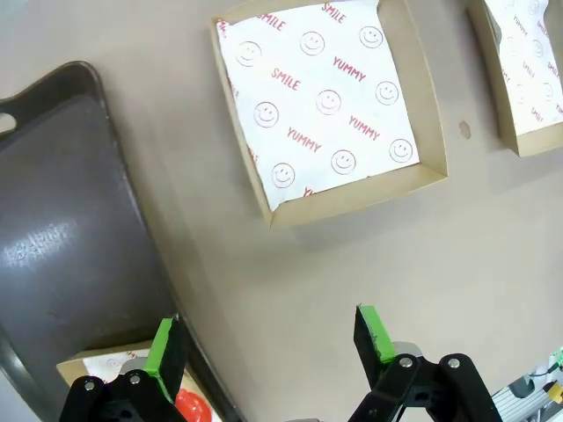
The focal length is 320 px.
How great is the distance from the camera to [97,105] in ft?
0.667

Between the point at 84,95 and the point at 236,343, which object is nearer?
the point at 84,95

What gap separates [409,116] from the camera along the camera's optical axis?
21.6 centimetres

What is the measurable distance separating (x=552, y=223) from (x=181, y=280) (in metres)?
0.378

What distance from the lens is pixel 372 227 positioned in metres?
0.241

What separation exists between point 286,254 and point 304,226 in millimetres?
26

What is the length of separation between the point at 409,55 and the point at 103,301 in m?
0.311

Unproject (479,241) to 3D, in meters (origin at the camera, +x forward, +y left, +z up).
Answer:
(0.251, -0.187, -0.022)

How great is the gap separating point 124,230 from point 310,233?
144 millimetres

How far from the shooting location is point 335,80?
20.9 centimetres

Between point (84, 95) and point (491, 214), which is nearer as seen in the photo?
point (84, 95)

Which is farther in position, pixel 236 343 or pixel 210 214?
pixel 236 343

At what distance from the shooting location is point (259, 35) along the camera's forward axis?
0.193 metres

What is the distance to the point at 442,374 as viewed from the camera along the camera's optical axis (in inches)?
3.33

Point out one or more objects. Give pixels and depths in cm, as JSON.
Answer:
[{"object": "empty box", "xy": [330, 105], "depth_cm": 21.4}]

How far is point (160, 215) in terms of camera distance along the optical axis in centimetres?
23.1

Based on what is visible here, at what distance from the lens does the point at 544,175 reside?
0.783 feet

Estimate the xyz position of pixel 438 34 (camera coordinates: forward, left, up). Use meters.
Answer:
(0.203, -0.130, 0.146)
